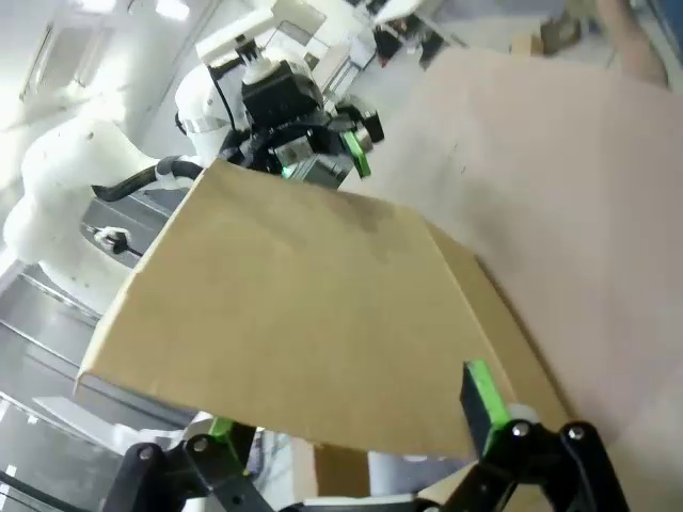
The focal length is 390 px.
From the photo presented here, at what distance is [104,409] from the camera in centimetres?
259.2

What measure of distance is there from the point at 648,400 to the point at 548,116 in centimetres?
31.2

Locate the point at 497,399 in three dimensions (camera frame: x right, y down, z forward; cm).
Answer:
(5.0, 4.4, 11.2)

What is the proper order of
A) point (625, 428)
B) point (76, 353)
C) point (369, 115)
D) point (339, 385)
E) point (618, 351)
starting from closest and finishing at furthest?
point (339, 385) < point (625, 428) < point (618, 351) < point (369, 115) < point (76, 353)

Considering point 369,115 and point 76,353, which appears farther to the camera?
point 76,353

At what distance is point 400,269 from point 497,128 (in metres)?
0.30

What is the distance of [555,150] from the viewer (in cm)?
33.3

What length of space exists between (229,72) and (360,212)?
19.6 centimetres

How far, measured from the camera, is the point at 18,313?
242.5 cm

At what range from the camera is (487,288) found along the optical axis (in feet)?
0.95

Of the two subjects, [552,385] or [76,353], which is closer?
[552,385]

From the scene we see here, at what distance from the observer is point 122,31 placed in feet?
8.19

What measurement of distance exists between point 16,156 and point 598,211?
314.3 centimetres

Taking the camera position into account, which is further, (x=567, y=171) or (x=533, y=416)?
(x=567, y=171)

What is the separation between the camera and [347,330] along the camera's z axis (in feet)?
0.58

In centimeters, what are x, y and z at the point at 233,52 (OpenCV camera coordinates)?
(-10.3, -20.1, 31.8)

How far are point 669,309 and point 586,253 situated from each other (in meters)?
0.09

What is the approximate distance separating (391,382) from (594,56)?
6.432 ft

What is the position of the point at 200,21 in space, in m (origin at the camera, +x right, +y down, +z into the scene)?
(-1.950, -3.341, 4.324)

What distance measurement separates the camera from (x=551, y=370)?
0.814 feet

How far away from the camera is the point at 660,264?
0.20 metres

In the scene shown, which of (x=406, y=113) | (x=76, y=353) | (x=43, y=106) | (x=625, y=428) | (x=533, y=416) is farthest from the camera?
(x=76, y=353)

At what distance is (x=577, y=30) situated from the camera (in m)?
1.44
